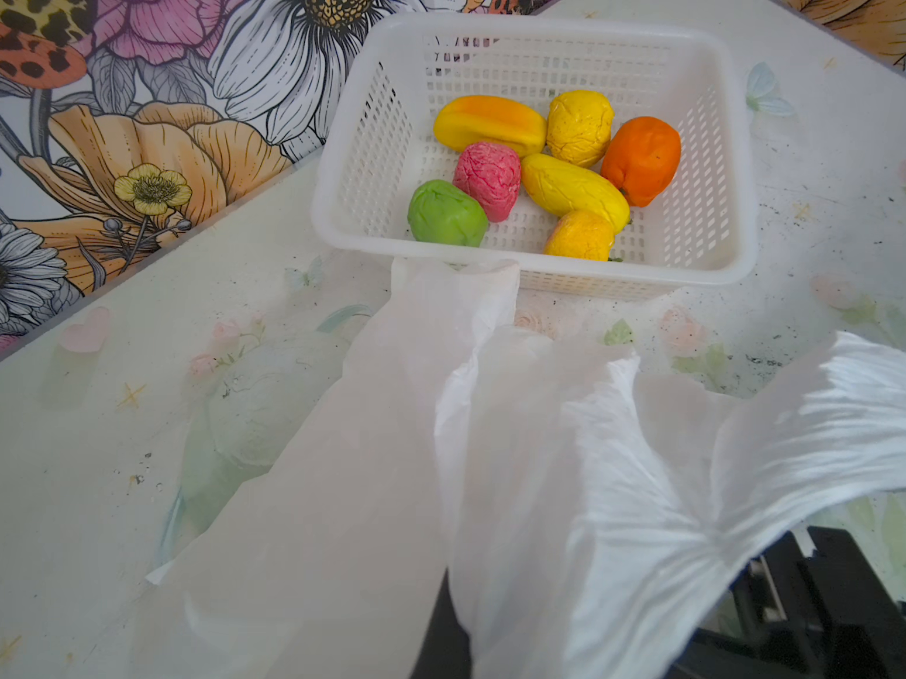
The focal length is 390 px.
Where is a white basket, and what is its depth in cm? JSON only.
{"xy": [438, 57], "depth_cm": 42.4}
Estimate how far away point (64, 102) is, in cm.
33.2
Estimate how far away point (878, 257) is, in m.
0.402
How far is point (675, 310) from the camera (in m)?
0.393
